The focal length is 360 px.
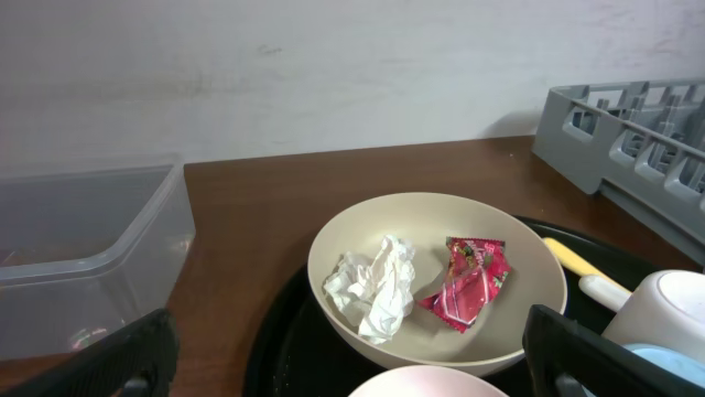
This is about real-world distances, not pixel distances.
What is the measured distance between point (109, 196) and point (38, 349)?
0.17m

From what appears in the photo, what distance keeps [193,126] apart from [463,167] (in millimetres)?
434

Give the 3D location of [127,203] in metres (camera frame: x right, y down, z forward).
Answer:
(-0.256, 0.004, 0.401)

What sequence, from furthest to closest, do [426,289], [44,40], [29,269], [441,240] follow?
[44,40] > [441,240] > [426,289] > [29,269]

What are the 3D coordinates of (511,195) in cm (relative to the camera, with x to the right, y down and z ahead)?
(21.1, -0.5, 47.5)

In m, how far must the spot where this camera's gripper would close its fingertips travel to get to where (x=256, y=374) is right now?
0.18

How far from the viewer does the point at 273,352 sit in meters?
0.27

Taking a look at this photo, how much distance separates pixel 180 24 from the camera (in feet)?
1.65

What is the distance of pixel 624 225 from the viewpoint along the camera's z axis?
0.41 meters

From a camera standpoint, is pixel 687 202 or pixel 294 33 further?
pixel 294 33

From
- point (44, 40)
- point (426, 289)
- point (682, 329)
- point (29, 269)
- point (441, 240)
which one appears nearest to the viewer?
point (682, 329)

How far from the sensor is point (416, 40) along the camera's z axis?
54.7 cm

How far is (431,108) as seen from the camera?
23.83 inches

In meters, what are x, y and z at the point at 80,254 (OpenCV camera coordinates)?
(-0.305, 0.061, 0.396)

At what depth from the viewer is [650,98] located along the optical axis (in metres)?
0.56

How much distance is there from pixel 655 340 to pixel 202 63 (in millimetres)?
588

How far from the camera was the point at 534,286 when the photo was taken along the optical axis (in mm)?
289

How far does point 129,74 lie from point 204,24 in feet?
0.45

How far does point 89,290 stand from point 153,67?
0.40m

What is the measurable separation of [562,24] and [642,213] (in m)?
0.33

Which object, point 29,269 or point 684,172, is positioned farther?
point 684,172

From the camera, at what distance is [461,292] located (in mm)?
283

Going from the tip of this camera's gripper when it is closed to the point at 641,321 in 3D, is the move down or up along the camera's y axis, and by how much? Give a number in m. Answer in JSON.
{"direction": "down", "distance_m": 0.039}

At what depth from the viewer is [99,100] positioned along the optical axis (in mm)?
540

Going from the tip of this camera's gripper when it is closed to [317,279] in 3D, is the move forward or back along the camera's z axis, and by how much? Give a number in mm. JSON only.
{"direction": "forward", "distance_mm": 201}

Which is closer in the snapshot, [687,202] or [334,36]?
[687,202]

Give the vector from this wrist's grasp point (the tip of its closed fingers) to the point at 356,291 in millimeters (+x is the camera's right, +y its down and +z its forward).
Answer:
(3, 40, 190)
